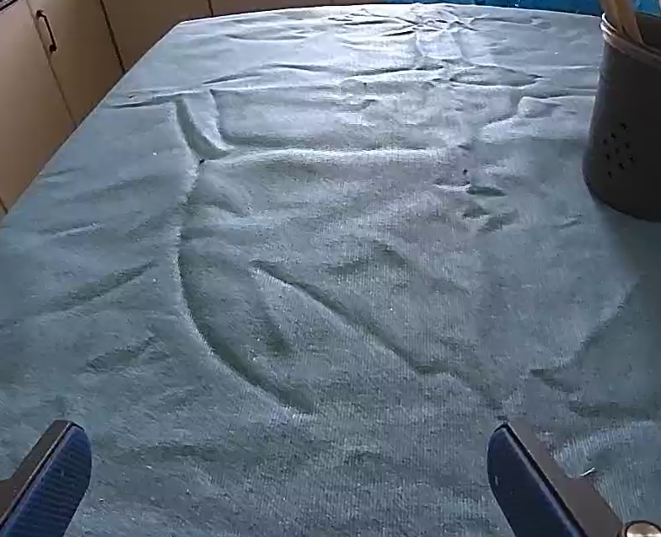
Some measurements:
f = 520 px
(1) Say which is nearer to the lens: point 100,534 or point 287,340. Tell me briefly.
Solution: Point 100,534, by the look of it.
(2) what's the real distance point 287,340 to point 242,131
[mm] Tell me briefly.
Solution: Best guess: 191 mm.
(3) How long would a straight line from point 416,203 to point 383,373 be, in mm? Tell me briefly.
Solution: Estimated: 112 mm.
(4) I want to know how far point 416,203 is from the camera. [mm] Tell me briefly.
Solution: The depth is 283 mm.
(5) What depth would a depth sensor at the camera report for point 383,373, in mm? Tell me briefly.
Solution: Its depth is about 207 mm.
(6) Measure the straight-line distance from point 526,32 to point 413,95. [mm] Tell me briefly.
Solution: 204 mm
